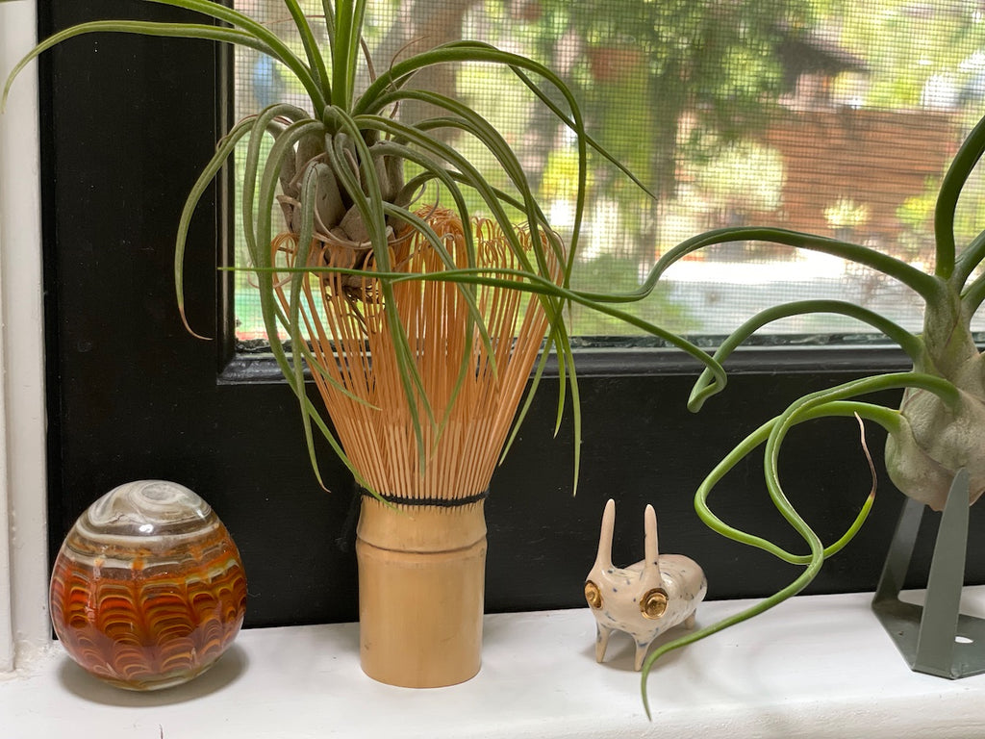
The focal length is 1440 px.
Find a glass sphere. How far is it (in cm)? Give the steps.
Pixel: (148, 586)
Edge pixels: (130, 689), (165, 482)
Span in pixels = √((165 − 130)² + (689 − 482)²) = 210 px
Physical span ≈ 4.8 cm
Distance = focal length × physical span ÷ span in pixels = 1440 × 4.8 ÷ 210 = 32.9 cm
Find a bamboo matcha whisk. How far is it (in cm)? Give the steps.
Pixel: (426, 433)
Edge pixels: (418, 216), (422, 685)
Span in pixels = √((422 − 418)² + (685 − 216)²) = 469 px
Physical span ≈ 11.0 cm
Distance = focal length × physical span ÷ span in pixels = 1440 × 11.0 ÷ 469 = 33.8 cm
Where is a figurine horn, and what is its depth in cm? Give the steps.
Pixel: (607, 536)
Edge pixels: (603, 568), (611, 498)
Span in pixels = √((611 − 603)² + (568 − 498)²) = 70 px
Physical span ≈ 1.7 cm
Distance = focal length × physical span ÷ span in pixels = 1440 × 1.7 ÷ 70 = 35.0 cm
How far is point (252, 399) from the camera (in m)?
0.37
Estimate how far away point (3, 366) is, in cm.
34.2
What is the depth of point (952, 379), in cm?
35.3
